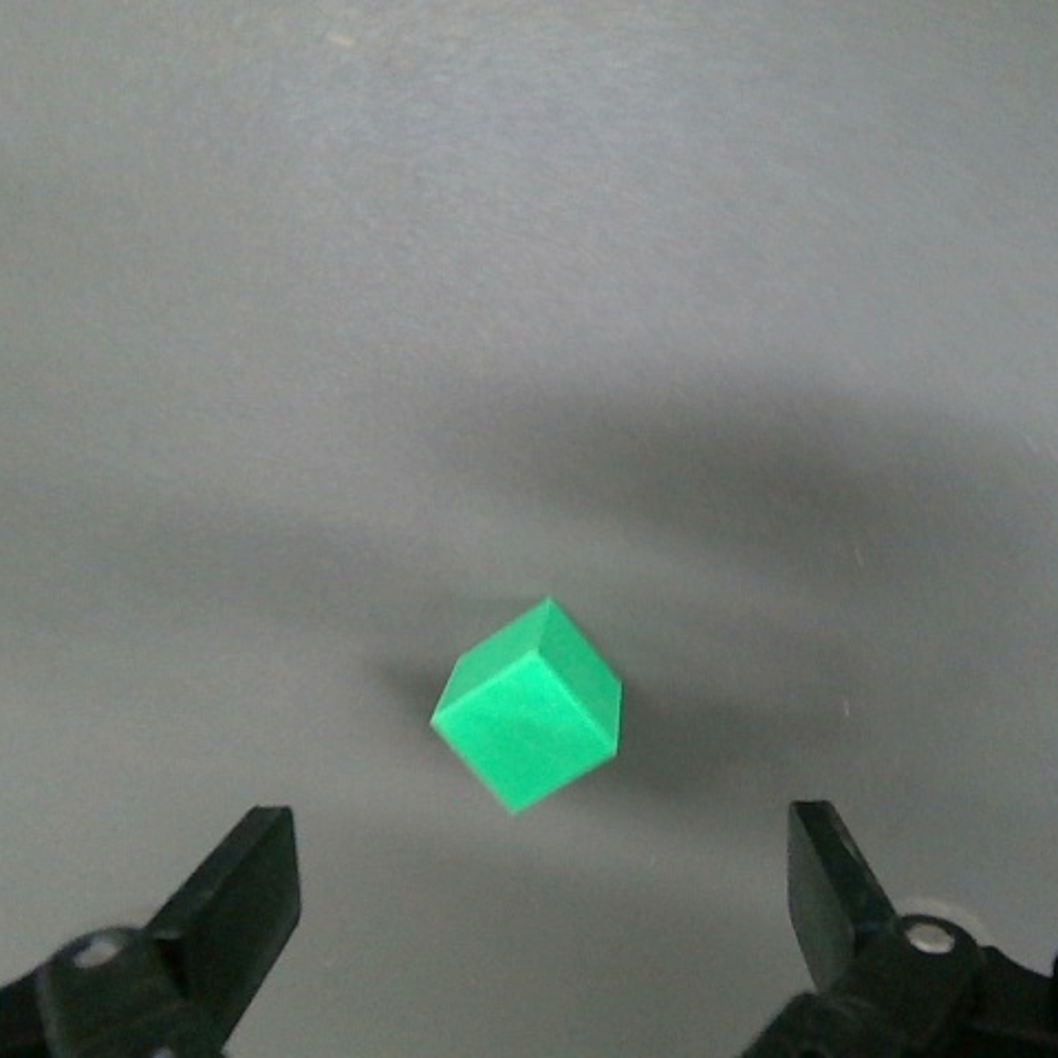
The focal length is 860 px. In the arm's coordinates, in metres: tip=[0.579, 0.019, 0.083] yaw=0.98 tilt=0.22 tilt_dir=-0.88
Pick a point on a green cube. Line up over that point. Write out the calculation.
Green cube: pixel (525, 706)
Spot straight below the gripper: (571, 724)
Offset right in the picture ≈ -0.012 m
Offset up in the picture ≈ 0.005 m
Picture right, in the arm's axes = (cos(yaw), sin(yaw)) = (cos(0.98), sin(0.98)) = (0.557, 0.830)
Picture up, in the arm's axes = (-sin(yaw), cos(yaw)) = (-0.830, 0.557)
Move = offset right × picture right + offset up × picture up = -0.012 × (0.557, 0.830) + 0.005 × (-0.830, 0.557) = (-0.011, -0.007) m
Goal = tip + move = (0.579, 0.019) + (-0.011, -0.007) = (0.568, 0.012) m
Distance to move = √((-0.011)² + (-0.007)²) = 0.013 m
Lined up before moving (within 0.02 m)? 0.013 < 0.02, so yes
